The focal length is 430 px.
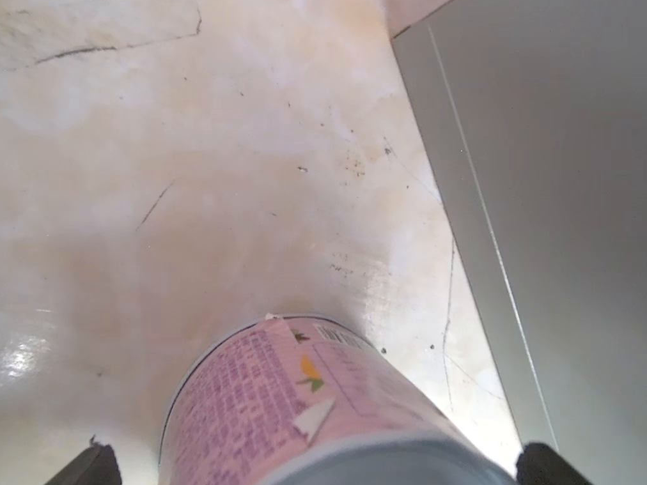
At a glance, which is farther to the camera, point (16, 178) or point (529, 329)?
point (529, 329)

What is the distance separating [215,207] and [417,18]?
8.0 cm

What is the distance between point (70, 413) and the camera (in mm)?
113

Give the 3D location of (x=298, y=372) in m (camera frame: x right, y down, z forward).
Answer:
(-0.006, 0.026, 0.094)

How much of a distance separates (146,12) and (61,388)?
0.307 ft

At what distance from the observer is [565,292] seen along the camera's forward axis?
0.106 meters

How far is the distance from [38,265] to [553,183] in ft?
0.405

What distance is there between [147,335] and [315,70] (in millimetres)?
83

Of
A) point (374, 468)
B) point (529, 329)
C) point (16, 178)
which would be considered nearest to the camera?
point (374, 468)

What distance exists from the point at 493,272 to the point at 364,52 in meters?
0.072

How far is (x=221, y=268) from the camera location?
0.395ft

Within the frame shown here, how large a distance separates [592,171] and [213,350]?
0.327 feet

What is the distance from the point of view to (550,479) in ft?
0.278

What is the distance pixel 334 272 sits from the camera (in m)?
0.131

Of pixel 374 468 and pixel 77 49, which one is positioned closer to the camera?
pixel 374 468

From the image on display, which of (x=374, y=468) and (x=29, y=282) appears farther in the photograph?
(x=29, y=282)

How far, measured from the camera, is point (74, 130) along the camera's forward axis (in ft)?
0.343

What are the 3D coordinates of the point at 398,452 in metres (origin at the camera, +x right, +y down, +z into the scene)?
(0.012, 0.031, 0.071)

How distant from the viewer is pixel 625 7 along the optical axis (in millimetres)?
67

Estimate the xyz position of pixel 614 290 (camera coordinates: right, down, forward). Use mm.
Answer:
(61, 9, 93)

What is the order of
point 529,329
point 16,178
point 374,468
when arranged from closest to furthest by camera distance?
1. point 374,468
2. point 16,178
3. point 529,329

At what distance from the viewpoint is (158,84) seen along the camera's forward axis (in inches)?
4.29

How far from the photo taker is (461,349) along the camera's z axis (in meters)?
0.149
